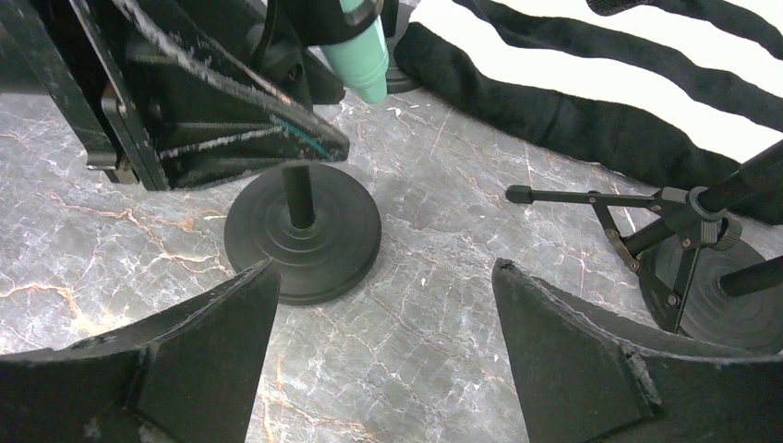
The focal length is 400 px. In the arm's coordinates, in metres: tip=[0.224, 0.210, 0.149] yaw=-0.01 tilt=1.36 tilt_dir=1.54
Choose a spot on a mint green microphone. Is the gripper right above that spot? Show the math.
Mint green microphone: pixel (357, 57)
Spot straight below the gripper: (368, 338)
Gap right in the picture ~ -0.015 m
Gap up in the picture ~ 0.088 m
Picture right, in the arm's axes = (cos(yaw), sin(yaw)) = (cos(-0.01), sin(-0.01)) = (1.000, -0.010)
Picture up, in the arm's axes = (-sin(yaw), cos(yaw)) = (0.010, 1.000)
Move = gap right * picture right + gap up * picture up = -0.015 * (1.000, -0.010) + 0.088 * (0.010, 1.000) = (-0.014, 0.088) m
Goal = tip + move = (0.224, 0.210) + (-0.014, 0.088) = (0.210, 0.298) m
Distance to move = sqrt((-0.014)**2 + 0.088**2) = 0.089 m
Lined up (within 0.02 m)? 0.089 >= 0.02, so no
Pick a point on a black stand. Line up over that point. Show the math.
Black stand: pixel (683, 269)
Spot straight below the gripper: (368, 338)
Gap right in the picture ~ 0.196 m
Gap up in the picture ~ 0.035 m
Picture right, in the arm's axes = (cos(yaw), sin(yaw)) = (cos(-0.01), sin(-0.01)) = (1.000, -0.010)
Picture up, in the arm's axes = (-sin(yaw), cos(yaw)) = (0.010, 1.000)
Move = gap right * picture right + gap up * picture up = 0.196 * (1.000, -0.010) + 0.035 * (0.010, 1.000) = (0.196, 0.033) m
Goal = tip + move = (0.224, 0.210) + (0.196, 0.033) = (0.420, 0.243) m
Distance to move = sqrt(0.196**2 + 0.033**2) = 0.199 m
Lined up to begin with (within 0.02 m)? 0.199 >= 0.02, so no
